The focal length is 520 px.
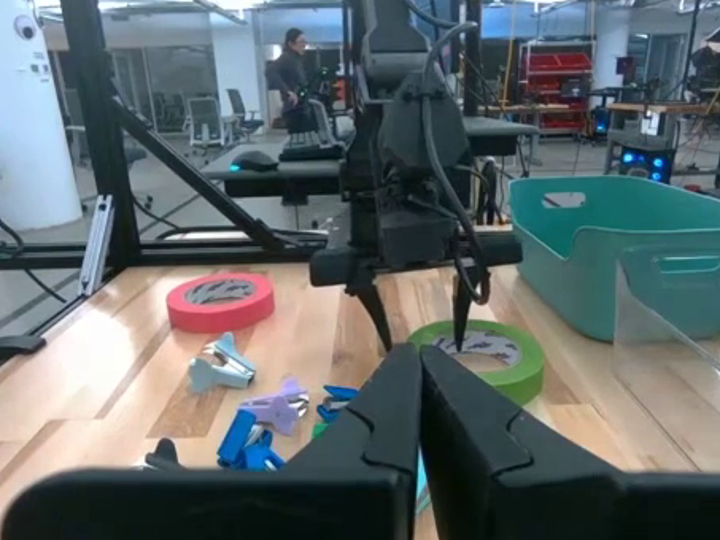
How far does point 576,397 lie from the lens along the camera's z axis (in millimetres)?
415

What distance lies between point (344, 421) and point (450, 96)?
35.8 centimetres

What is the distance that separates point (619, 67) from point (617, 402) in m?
4.888

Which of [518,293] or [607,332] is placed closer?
[607,332]

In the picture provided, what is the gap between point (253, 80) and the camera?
4.225m

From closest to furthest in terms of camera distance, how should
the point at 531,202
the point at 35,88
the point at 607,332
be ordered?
the point at 607,332, the point at 531,202, the point at 35,88

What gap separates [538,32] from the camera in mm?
4427

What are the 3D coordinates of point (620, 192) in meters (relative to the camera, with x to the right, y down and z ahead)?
(0.339, -0.100, 0.671)

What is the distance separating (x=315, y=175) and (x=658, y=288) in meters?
0.425

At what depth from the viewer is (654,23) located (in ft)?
14.207

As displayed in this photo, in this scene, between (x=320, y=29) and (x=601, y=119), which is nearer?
(x=320, y=29)

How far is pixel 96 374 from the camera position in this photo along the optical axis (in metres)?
0.477

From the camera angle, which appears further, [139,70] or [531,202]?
[139,70]

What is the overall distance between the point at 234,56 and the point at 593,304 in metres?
4.238

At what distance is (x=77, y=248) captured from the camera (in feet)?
2.489

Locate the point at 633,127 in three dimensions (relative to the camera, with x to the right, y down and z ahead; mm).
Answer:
(2375, -1235, 4485)

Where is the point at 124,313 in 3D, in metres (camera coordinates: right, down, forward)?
(-0.273, 0.051, 0.605)

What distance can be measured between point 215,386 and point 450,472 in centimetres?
40.4

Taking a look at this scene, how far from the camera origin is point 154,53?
4162 mm

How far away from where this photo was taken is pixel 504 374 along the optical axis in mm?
414

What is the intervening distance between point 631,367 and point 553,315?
0.120m

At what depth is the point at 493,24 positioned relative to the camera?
4.336 m

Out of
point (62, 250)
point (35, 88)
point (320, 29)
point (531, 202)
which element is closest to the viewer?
point (531, 202)
